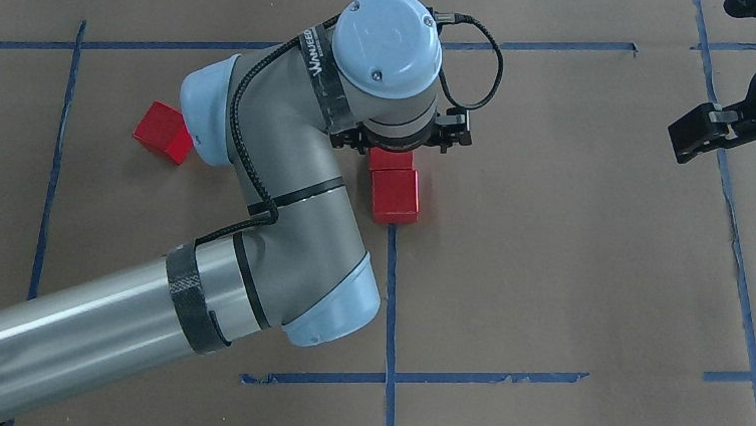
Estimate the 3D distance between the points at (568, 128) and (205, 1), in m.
0.50
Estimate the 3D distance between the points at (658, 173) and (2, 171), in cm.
78.0
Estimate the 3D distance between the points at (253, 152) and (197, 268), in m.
0.09
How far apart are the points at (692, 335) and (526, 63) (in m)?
0.37
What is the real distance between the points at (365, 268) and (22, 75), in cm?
60.4
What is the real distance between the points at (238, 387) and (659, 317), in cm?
46.8
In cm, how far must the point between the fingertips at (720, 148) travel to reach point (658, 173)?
15.2
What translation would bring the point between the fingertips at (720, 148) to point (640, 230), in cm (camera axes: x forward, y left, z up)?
12.4, 3.9, -9.9
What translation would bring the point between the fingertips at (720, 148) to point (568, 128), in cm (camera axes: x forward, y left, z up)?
16.5, 11.3, 2.0
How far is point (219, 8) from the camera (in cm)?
91.8
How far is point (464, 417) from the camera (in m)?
0.74
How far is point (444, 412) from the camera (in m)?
0.74
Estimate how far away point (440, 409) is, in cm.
74.2
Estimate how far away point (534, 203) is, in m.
0.82
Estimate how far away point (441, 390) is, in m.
0.75
